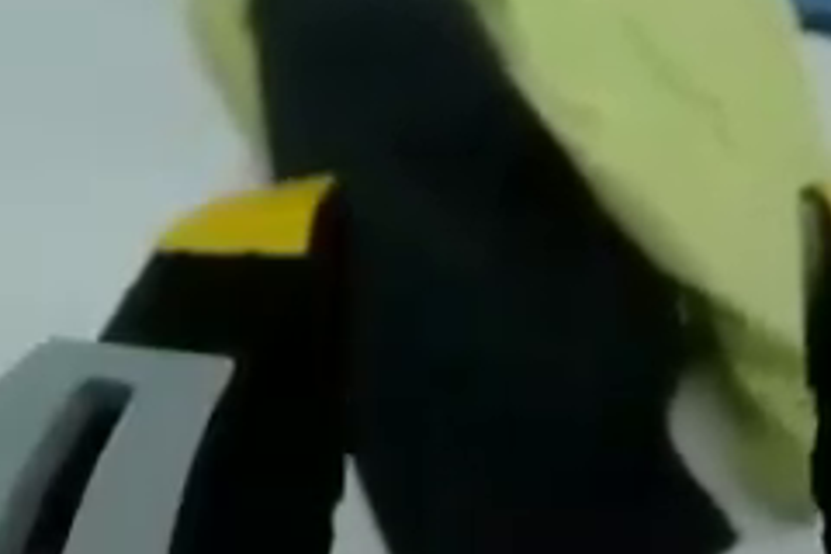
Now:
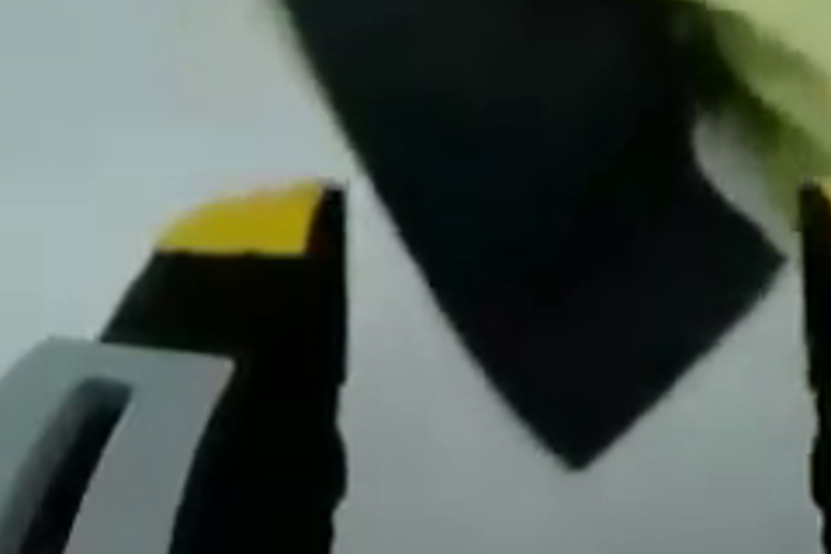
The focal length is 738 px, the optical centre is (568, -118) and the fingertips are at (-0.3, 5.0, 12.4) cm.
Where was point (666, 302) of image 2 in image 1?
out of view
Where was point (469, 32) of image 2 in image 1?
[462, 278]
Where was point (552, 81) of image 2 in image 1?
[537, 342]
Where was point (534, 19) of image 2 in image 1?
[532, 273]
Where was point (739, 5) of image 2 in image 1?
[740, 279]
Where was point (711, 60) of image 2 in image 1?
[703, 335]
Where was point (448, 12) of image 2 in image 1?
[445, 253]
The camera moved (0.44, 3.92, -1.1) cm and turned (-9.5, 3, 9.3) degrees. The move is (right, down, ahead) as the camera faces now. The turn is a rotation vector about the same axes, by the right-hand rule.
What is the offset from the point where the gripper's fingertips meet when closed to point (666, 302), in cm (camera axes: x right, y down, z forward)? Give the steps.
In image 1: out of view, so can't triangulate
Estimated depth: about 16.6 cm
Right of the camera: about 2.5 cm
Down from the camera: about 10.8 cm
From the fingertips = (right, down, depth) - fingertips = (2.5, 10.8, 16.6) - (-0.3, 5.0, 12.4) = (2.8, 5.8, 4.2) cm
Between the fingers? no
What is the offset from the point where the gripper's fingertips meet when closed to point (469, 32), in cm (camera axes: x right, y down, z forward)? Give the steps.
In image 1: (462, 278)
Lens distortion: too large to triangulate
Estimated depth: about 20.3 cm
Right of the camera = (x - centre x) * depth / focal length = (469 - 568) * 20.3 / 738 = -2.7 cm
Down from the camera = (y - centre y) * depth / focal length = (32 - (-118)) * 20.3 / 738 = 4.1 cm
From the fingertips = (right, down, depth) - fingertips = (-2.7, 4.1, 20.3) - (-0.3, 5.0, 12.4) = (-2.4, -0.9, 7.9) cm
Between the fingers? no
